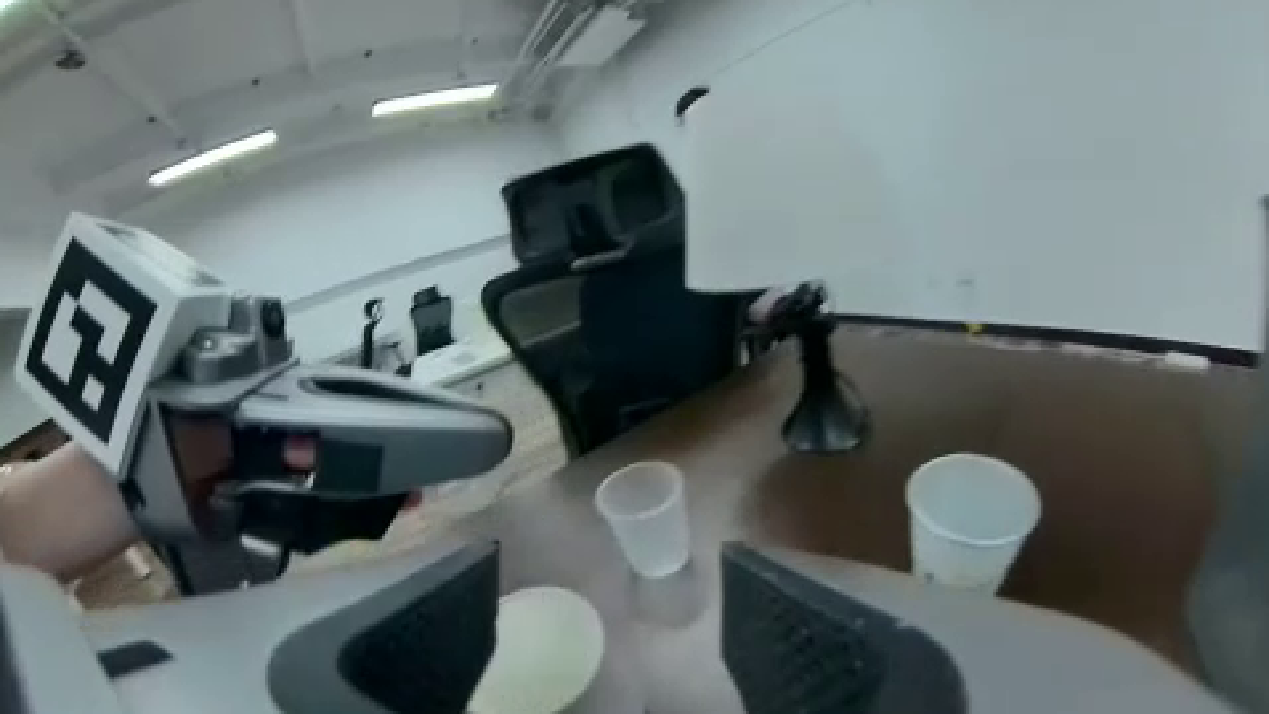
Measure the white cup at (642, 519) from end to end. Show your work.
Physical span: about 9.3 cm
Opposite edges: (637, 466), (648, 577)
Span in pixels = sqrt((648 - 637)^2 + (577 - 466)^2) = 112 px
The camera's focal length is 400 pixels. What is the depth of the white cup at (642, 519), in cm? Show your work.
Distance = focal length * physical span / span in pixels = 400 * 9.3 / 112 = 33.2 cm
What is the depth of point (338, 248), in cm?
396.7
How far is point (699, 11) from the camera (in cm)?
257.4
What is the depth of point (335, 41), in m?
2.488
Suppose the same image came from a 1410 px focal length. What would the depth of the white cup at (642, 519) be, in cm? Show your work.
Distance = focal length * physical span / span in pixels = 1410 * 9.3 / 112 = 117.1 cm
